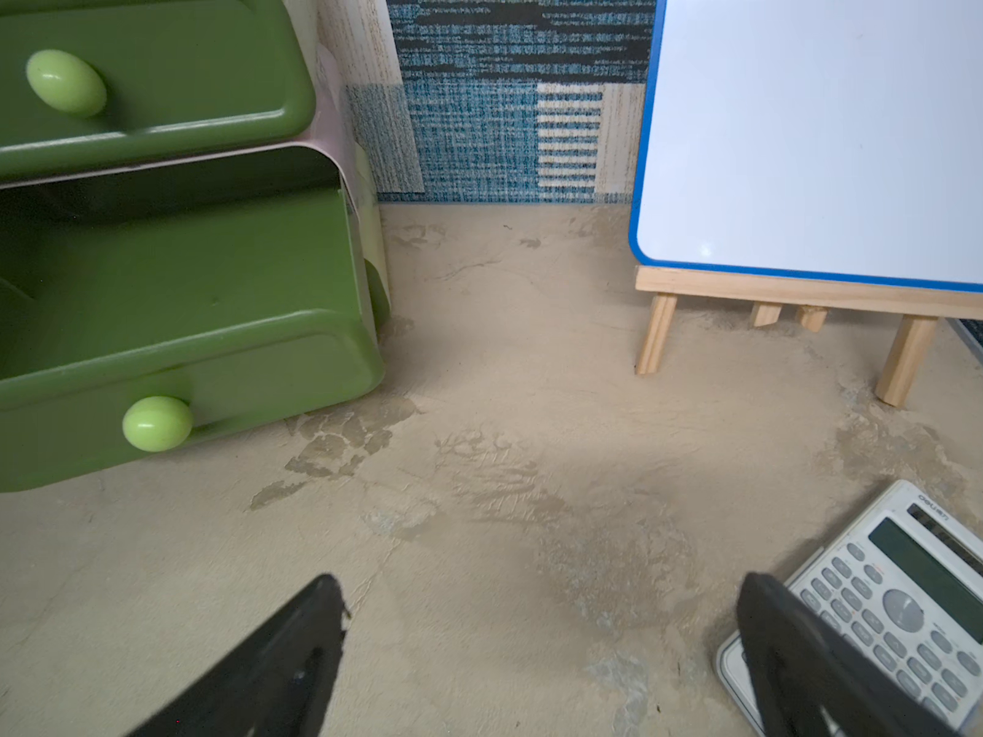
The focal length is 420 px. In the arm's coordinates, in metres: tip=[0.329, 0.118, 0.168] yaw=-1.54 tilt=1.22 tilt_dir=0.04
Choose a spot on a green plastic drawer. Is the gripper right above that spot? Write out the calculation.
Green plastic drawer: pixel (195, 287)
Going straight down, the gripper lands at: (547, 701)
Offset right in the image ≈ -0.234 m
Offset up in the image ≈ 0.191 m
Image right, in the arm's axes = (cos(yaw), sin(yaw)) = (cos(-1.54), sin(-1.54)) = (0.031, -1.000)
Image up, in the arm's axes = (-sin(yaw), cos(yaw)) = (1.000, 0.031)
Move = offset right * image right + offset up * image up = -0.234 * (0.031, -1.000) + 0.191 * (1.000, 0.031) = (0.184, 0.240) m
Target = tip + move = (0.329, 0.118) + (0.184, 0.240) = (0.513, 0.358) m
Length of the move = sqrt(0.184^2 + 0.240^2) = 0.302 m
Lined up (within 0.02 m)? 0.302 >= 0.02, so no
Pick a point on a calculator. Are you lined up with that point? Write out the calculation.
Calculator: pixel (907, 584)
Going straight down, the gripper lands at: (547, 701)
Offset right in the image ≈ 0.197 m
Offset up in the image ≈ 0.048 m
Image right, in the arm's axes = (cos(yaw), sin(yaw)) = (cos(-1.54), sin(-1.54)) = (0.031, -1.000)
Image up, in the arm's axes = (-sin(yaw), cos(yaw)) = (1.000, 0.031)
Move = offset right * image right + offset up * image up = 0.197 * (0.031, -1.000) + 0.048 * (1.000, 0.031) = (0.054, -0.196) m
Target = tip + move = (0.329, 0.118) + (0.054, -0.196) = (0.383, -0.078) m
Length of the move = sqrt(0.054^2 + (-0.196)^2) = 0.203 m
Lined up (within 0.02 m)? 0.203 >= 0.02, so no
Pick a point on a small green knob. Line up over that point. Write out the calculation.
Small green knob: pixel (158, 421)
Going straight down, the gripper lands at: (547, 701)
Offset right in the image ≈ -0.180 m
Offset up in the image ≈ 0.082 m
Image right, in the arm's axes = (cos(yaw), sin(yaw)) = (cos(-1.54), sin(-1.54)) = (0.031, -1.000)
Image up, in the arm's axes = (-sin(yaw), cos(yaw)) = (1.000, 0.031)
Move = offset right * image right + offset up * image up = -0.180 * (0.031, -1.000) + 0.082 * (1.000, 0.031) = (0.076, 0.183) m
Target = tip + move = (0.329, 0.118) + (0.076, 0.183) = (0.405, 0.301) m
Length of the move = sqrt(0.076^2 + 0.183^2) = 0.198 m
Lined up before moving (within 0.02 m)? 0.198 >= 0.02, so no
